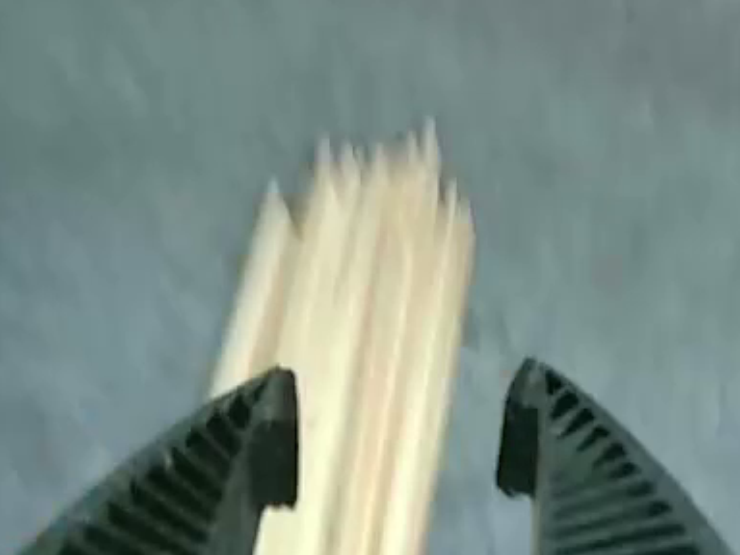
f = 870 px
What is the depth value of the spot at pixel (x=407, y=502)? -> 28.0 cm
What's the depth of the spot at pixel (x=422, y=363) in this frame? -> 30.1 cm
what is distance of the spot at pixel (x=623, y=220) to the camera -> 35.0 cm
Please determine how far apart the spot at pixel (x=43, y=68) and the spot at pixel (x=422, y=363) are. -> 17.5 cm
what's the real distance the spot at pixel (x=623, y=220) to the spot at pixel (x=166, y=384) -> 19.1 cm
At what distance from the camera does the spot at pixel (x=43, y=68) appear? -> 31.6 cm
